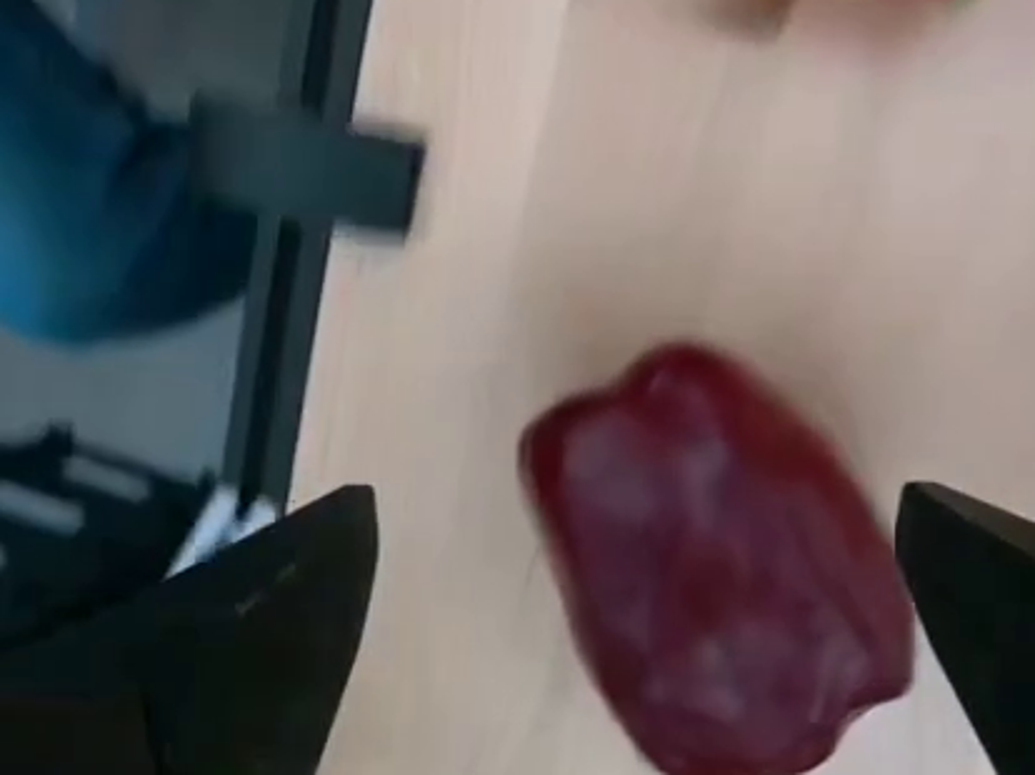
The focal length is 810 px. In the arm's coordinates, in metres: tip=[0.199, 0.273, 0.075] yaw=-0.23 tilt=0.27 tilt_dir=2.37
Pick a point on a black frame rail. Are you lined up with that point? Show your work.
Black frame rail: pixel (296, 298)
Spot straight below the gripper: (667, 431)
Offset right in the picture ≈ -0.096 m
Offset up in the picture ≈ 0.016 m
Picture right, in the arm's axes = (cos(yaw), sin(yaw)) = (cos(-0.23), sin(-0.23)) = (0.974, -0.228)
Picture up, in the arm's axes = (-sin(yaw), cos(yaw)) = (0.228, 0.974)
Move = offset right · picture right + offset up · picture up = -0.096 · (0.974, -0.228) + 0.016 · (0.228, 0.974) = (-0.090, 0.037) m
Goal = tip + move = (0.199, 0.273) + (-0.090, 0.037) = (0.109, 0.310) m
Distance to move = √((-0.090)² + 0.037²) = 0.097 m
Lined up (within 0.02 m)? 0.097 ≥ 0.02, so no
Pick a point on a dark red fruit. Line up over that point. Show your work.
Dark red fruit: pixel (718, 558)
Spot straight below the gripper: (667, 431)
Offset right in the picture ≈ 0.011 m
Offset up in the picture ≈ -0.021 m
Picture right, in the arm's axes = (cos(yaw), sin(yaw)) = (cos(-0.23), sin(-0.23)) = (0.974, -0.228)
Picture up, in the arm's axes = (-sin(yaw), cos(yaw)) = (0.228, 0.974)
Move = offset right · picture right + offset up · picture up = 0.011 · (0.974, -0.228) + (-0.021) · (0.228, 0.974) = (0.006, -0.023) m
Goal = tip + move = (0.199, 0.273) + (0.006, -0.023) = (0.205, 0.250) m
Distance to move = √(0.006² + (-0.023)²) = 0.024 m
Lined up to begin with (within 0.02 m)? 0.024 ≥ 0.02, so no
